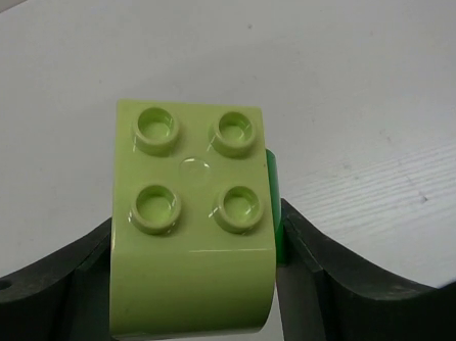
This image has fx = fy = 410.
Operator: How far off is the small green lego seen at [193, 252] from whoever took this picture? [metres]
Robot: about 0.096 metres
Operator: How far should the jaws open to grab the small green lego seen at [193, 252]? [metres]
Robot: about 0.039 metres
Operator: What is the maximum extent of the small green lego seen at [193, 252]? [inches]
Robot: about 2.3 inches
